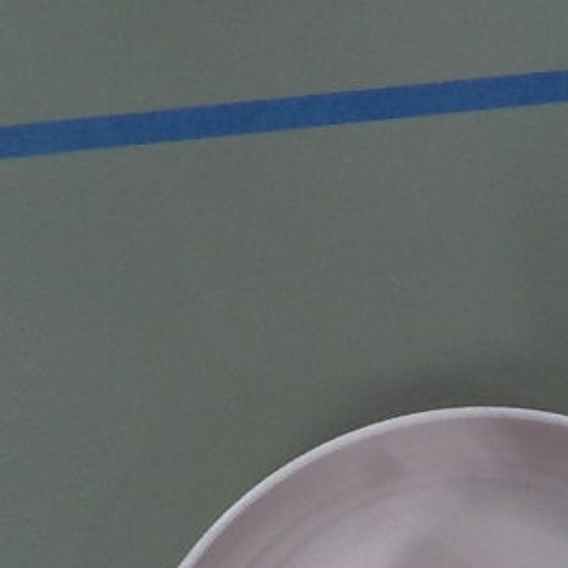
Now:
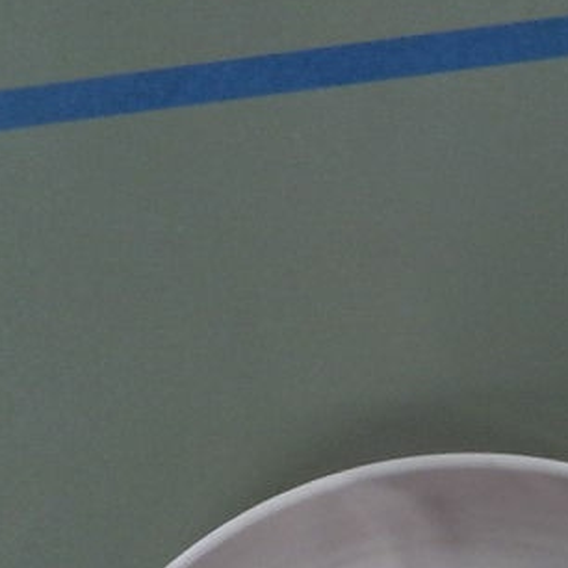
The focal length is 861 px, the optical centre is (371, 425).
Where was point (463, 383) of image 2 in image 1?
[478, 356]
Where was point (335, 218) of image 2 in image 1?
[378, 223]
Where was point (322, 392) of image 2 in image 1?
[365, 362]
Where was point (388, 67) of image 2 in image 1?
[422, 106]
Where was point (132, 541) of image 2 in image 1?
[210, 479]
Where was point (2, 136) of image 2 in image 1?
[111, 152]
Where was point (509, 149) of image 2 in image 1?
[517, 173]
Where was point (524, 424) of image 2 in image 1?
[526, 390]
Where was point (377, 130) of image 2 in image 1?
[413, 155]
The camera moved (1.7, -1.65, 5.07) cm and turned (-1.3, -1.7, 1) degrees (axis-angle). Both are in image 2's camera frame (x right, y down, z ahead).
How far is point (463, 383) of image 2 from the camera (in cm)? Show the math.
Match in image 1: (478, 356)
Lens distortion: small
Without the rotation = (478, 356) rotated by (1.3, 1.7, -1) degrees = (503, 334)
Shift in y = 334 − 383 = -49 px
Pixels from centre = 334 − 425 = -91 px
Depth = (focal length × move down − pixels from centre × move ahead) / shift = (861 × (-1.65) − (-91) × 5.07) / (-49) = (-1420.65 − (-461.37)) / (-49) = -959.28 / (-49) = 19.6 cm
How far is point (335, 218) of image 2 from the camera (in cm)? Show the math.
Match in image 1: (378, 223)
Lens distortion: small
Without the rotation = (378, 223) rotated by (1.3, 1.7, -1) degrees = (400, 202)
Shift in x = 400 − 335 = 65 px
Pixels from centre = 400 − 371 = 29 px
Depth = (focal length × move right − pixels from centre × move ahead) / shift = (861 × 1.7 − 29 × 5.07) / 65 = (1463.7 − 147.03) / 65 = 1316.67 / 65 = 20.3 cm
